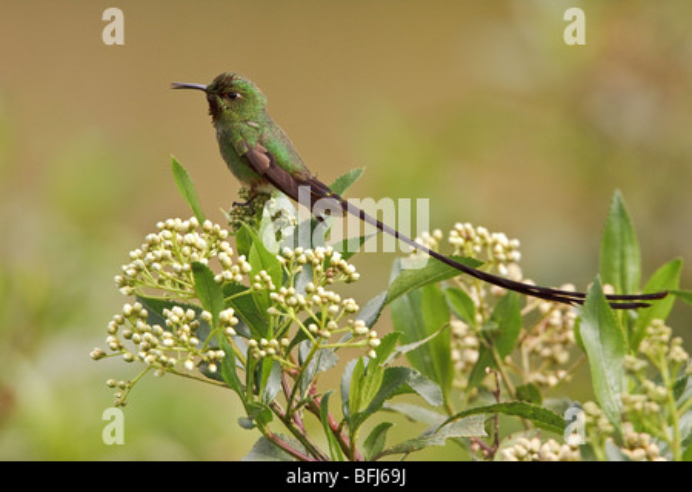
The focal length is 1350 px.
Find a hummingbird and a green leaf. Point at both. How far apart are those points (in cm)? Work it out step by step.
Hummingbird: at (292, 174), depth ≈ 56.5 cm
Green leaf: at (603, 351), depth ≈ 46.3 cm
Difference in the image plane ≈ 12.9 cm
Depth difference = 56.5 − 46.3 = 10.2 cm
Total distance = √(difference in the image plane² + depth difference²) = √(12.9² + 10.2²) = 16.4 cm
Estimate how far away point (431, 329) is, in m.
0.540
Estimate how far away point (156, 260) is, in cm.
47.1
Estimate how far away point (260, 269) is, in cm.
47.0
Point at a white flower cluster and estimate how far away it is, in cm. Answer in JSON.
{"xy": [163, 340], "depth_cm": 46.1}
